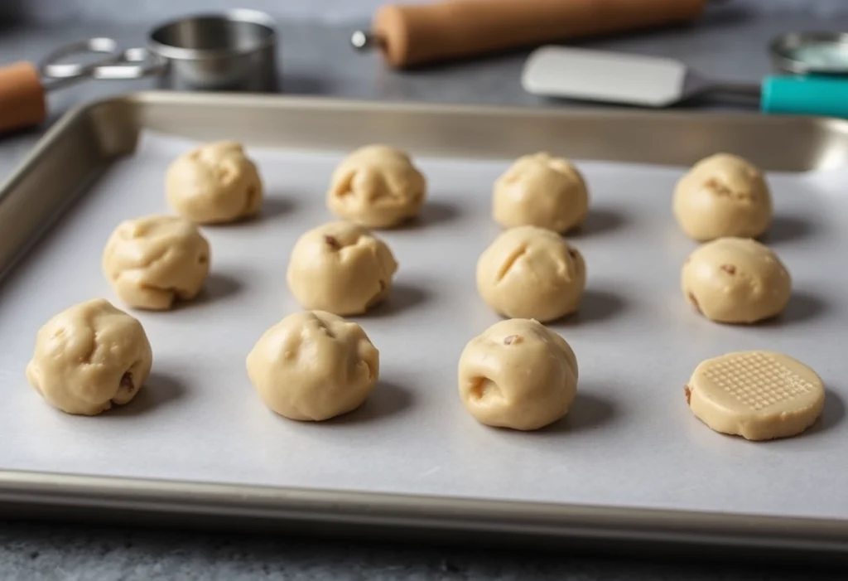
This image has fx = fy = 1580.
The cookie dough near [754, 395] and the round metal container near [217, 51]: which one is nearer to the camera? the cookie dough
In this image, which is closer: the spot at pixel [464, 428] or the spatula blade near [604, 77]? the spot at pixel [464, 428]
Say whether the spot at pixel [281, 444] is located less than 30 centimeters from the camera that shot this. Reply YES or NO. NO
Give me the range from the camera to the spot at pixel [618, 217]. around 80.6 centimeters
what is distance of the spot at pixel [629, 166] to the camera around 85.1 centimeters
